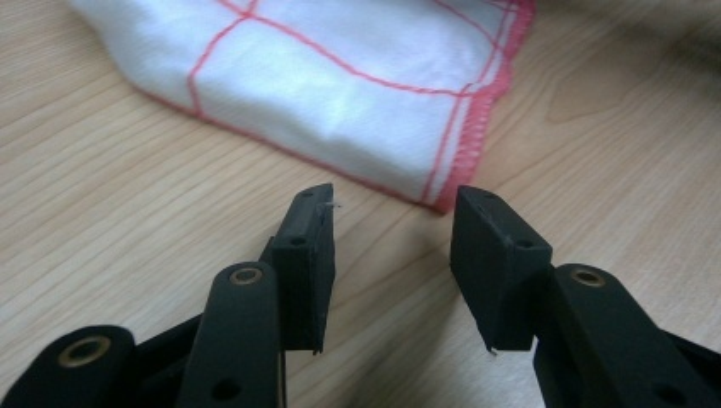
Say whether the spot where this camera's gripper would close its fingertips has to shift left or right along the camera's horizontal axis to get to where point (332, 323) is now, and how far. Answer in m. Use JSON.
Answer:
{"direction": "left", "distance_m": 0.018}

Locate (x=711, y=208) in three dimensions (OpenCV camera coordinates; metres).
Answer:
(0.119, 0.001, 0.124)

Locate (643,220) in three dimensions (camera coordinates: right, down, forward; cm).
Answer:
(9.3, 0.5, 12.1)

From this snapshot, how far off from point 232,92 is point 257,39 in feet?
0.064

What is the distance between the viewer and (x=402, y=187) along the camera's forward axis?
0.383 feet

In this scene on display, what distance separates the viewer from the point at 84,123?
0.130 meters

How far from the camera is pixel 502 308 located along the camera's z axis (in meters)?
0.073

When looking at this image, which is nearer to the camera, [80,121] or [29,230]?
[29,230]

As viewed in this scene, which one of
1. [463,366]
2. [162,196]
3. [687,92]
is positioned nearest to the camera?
[463,366]

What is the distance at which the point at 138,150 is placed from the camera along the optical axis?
0.126m

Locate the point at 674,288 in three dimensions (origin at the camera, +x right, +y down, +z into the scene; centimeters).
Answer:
(9.4, 2.5, 11.0)

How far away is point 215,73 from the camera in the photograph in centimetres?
11.5

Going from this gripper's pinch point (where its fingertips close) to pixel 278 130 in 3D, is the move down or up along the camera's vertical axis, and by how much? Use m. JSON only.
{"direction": "up", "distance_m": 0.026}

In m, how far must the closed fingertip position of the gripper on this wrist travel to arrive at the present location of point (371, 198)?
0.012

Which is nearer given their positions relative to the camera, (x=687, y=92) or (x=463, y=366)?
(x=463, y=366)

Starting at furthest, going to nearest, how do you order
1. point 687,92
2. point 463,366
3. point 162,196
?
point 687,92 → point 162,196 → point 463,366

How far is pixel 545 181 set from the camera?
12.7 cm

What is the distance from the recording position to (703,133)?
0.461ft

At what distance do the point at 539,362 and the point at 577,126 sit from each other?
0.102m

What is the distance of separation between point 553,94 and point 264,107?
0.113m

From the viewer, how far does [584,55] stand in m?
0.159

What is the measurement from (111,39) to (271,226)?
9.0cm

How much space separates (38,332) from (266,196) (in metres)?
0.069

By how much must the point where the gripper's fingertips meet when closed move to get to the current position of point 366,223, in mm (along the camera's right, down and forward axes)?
(-8, 4, 5)

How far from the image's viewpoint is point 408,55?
13.0 centimetres

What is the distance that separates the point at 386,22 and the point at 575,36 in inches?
3.76

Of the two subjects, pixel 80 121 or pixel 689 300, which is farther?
pixel 80 121
